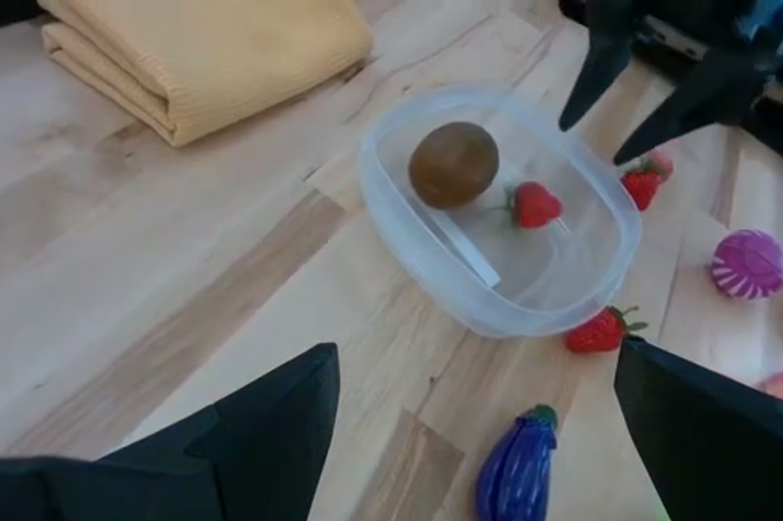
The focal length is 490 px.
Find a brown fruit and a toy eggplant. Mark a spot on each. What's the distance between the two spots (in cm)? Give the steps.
Brown fruit: pixel (452, 166), depth: about 29.6 cm
Toy eggplant: pixel (513, 476), depth: about 22.6 cm
Offset across the image: about 16.1 cm
Depth offset = 29.6 - 22.6 = 7.0 cm
Total distance = sqrt(offset across the image^2 + depth offset^2) = sqrt(16.1^2 + 7.0^2) = 17.6 cm
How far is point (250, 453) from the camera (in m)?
0.066
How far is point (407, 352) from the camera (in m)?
0.272
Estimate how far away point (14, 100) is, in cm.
26.3
